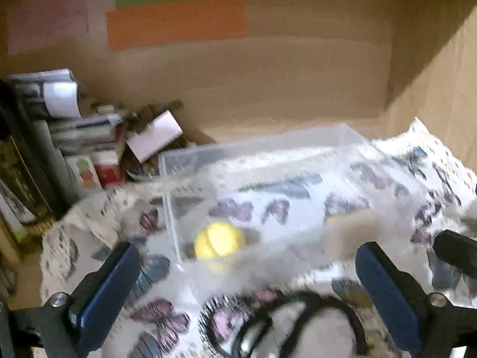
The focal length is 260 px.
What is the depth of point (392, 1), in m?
0.381
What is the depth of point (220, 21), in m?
0.339
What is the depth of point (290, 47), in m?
0.391
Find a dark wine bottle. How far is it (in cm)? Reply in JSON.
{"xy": [30, 207], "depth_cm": 19.3}
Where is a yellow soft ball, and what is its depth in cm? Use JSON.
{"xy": [221, 240], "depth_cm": 22.9}
